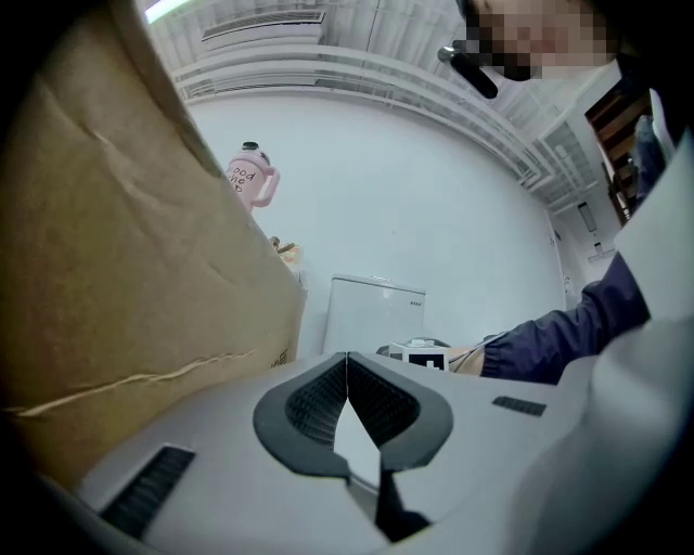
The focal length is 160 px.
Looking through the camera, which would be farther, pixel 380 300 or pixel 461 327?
pixel 461 327

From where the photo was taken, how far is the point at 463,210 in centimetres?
102.7

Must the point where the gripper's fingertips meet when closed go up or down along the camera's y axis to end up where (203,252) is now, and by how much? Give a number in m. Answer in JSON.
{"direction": "up", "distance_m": 0.067}

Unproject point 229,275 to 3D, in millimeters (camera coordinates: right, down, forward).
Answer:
(-87, 0, 107)

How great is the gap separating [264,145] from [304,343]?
4.191 feet

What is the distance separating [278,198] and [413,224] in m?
0.788

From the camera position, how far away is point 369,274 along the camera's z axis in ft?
2.599

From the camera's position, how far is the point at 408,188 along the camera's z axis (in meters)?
0.972

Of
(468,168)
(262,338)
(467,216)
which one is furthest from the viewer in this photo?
(468,168)

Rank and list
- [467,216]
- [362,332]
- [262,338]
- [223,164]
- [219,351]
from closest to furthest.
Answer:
[219,351] < [262,338] < [362,332] < [223,164] < [467,216]

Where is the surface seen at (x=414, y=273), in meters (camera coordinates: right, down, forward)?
(0.366, -0.010, 0.837)

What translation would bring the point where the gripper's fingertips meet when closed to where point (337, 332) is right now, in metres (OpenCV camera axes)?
(-0.036, 0.130, 0.400)

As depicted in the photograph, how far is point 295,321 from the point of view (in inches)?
20.69

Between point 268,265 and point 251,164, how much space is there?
26.6 cm

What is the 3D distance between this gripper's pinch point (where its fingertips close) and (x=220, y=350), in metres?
0.116

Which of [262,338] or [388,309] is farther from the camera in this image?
[388,309]

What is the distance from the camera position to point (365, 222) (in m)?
0.855

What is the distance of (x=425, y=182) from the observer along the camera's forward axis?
101.8 centimetres

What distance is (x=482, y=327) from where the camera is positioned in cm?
84.8

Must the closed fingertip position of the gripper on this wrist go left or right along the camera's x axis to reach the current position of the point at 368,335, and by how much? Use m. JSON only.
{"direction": "right", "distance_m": 0.064}

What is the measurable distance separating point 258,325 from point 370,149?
4.314 feet

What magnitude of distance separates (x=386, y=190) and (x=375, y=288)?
27.80 inches

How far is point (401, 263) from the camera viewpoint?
83.6 cm

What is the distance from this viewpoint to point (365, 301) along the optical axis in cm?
54.3

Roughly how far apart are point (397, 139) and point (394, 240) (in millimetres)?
989

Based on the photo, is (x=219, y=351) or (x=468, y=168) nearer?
(x=219, y=351)

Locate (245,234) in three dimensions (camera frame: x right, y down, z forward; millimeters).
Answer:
(-79, -32, 115)
